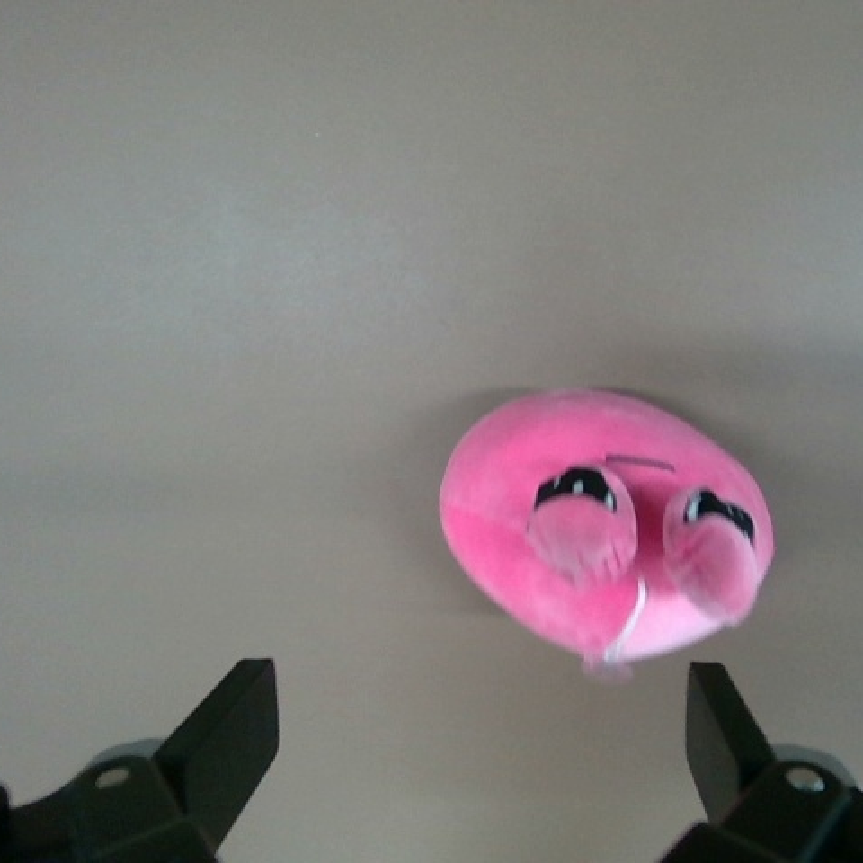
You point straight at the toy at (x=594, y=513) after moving four centimetres to the right and two centimetres up.
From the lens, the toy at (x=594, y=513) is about thirty centimetres away.
